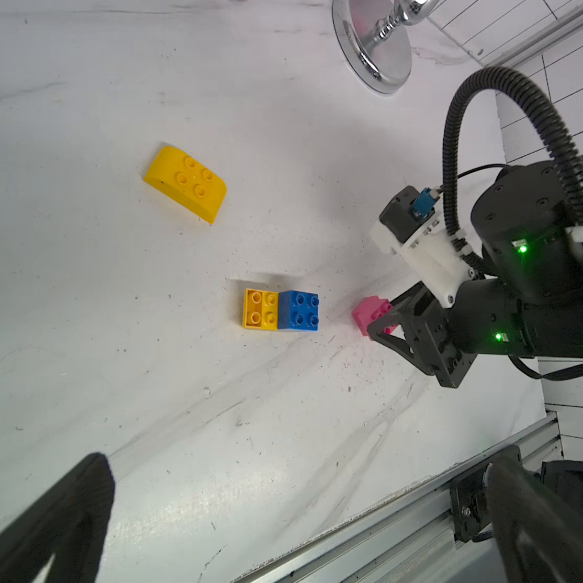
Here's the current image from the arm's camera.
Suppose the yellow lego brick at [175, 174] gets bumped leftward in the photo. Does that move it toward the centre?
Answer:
no
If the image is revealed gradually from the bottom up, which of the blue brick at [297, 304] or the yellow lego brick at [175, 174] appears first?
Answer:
the blue brick
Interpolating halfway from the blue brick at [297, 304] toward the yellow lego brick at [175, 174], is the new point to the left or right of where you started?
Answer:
left
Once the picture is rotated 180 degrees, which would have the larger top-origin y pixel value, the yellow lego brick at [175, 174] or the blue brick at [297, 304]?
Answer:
the yellow lego brick
